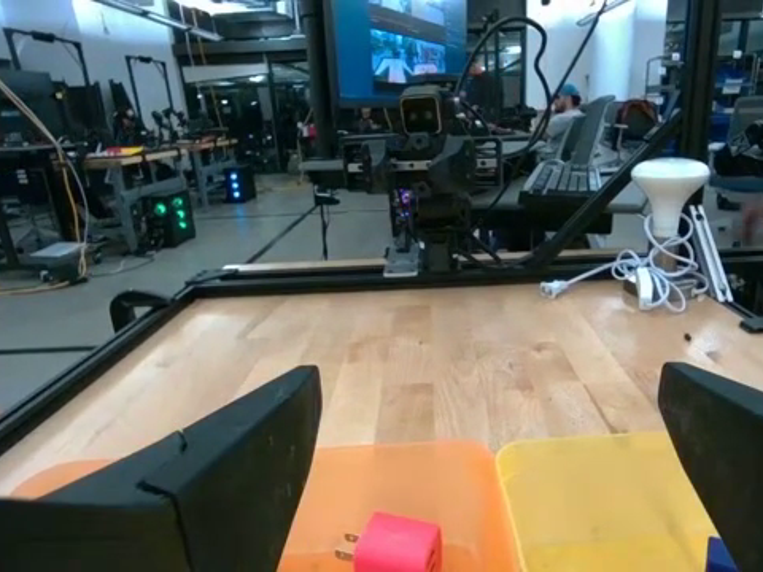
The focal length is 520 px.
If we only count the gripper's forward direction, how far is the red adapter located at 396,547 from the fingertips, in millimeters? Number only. 106
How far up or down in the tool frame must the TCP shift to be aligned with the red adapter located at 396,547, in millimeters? down: 158
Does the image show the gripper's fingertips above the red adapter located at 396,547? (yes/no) Yes.
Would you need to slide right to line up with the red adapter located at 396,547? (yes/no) No.
